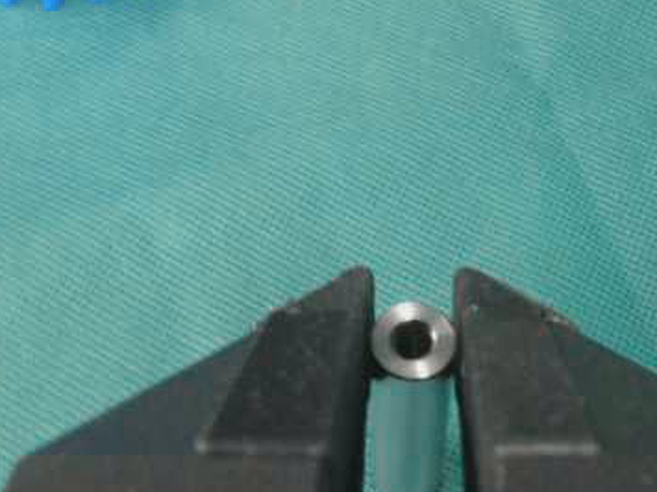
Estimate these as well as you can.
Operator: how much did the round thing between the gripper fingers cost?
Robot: i can't tell its price from a photo.
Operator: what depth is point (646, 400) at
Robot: 4.1 inches
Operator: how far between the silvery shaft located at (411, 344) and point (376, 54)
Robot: 4.5 inches
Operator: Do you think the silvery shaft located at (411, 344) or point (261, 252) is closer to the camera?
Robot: the silvery shaft located at (411, 344)
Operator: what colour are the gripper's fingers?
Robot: they're a dark grey, close to black.
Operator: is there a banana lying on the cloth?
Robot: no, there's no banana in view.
